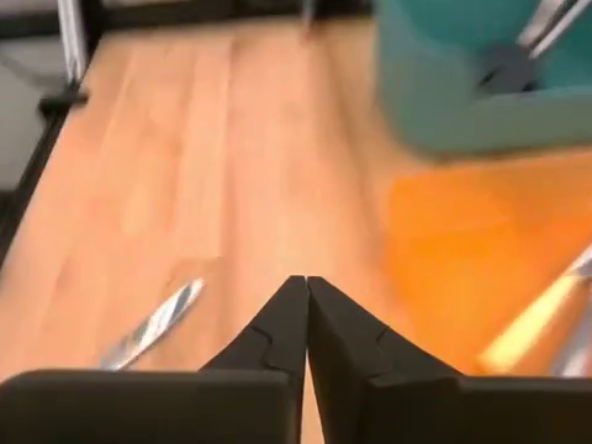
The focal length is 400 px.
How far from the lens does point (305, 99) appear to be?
1.586 ft

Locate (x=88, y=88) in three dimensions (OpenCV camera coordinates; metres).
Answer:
(-0.279, -0.179, 0.518)

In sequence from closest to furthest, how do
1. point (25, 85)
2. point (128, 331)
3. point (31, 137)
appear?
point (128, 331) → point (31, 137) → point (25, 85)

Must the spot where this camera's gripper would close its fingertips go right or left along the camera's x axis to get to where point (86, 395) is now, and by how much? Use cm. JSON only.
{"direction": "left", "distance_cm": 2.1}

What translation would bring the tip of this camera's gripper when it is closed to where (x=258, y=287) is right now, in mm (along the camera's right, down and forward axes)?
(-35, 35, 215)

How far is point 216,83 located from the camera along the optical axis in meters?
0.511

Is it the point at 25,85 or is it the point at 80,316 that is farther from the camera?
the point at 25,85

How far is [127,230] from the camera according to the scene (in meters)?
0.366

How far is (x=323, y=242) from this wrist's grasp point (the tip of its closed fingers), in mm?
243

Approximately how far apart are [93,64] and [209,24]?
0.610 feet

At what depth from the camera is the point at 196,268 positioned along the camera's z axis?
1.108ft

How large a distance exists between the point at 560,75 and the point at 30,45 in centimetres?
73.9

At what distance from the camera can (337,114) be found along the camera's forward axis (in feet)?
1.517

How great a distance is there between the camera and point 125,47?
58.3 cm

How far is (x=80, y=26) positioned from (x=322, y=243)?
0.473 metres

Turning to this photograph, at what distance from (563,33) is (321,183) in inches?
11.83

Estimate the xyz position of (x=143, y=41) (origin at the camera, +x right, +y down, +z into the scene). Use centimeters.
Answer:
(-23.1, -27.4, 59.1)

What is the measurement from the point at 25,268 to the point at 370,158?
0.344 meters

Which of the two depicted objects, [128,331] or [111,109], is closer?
[128,331]

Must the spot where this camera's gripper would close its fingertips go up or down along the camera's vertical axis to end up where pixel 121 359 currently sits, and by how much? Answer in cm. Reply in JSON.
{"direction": "down", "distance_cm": 8.3}

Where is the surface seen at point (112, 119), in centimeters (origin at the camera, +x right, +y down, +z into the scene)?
(-22.3, -12.6, 47.3)

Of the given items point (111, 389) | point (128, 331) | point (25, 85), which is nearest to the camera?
point (111, 389)

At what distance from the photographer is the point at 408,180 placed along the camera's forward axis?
12.76 inches

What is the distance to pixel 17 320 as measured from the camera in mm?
310

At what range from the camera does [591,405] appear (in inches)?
1.37

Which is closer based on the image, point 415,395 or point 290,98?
point 415,395

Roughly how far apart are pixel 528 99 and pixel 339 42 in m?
0.300
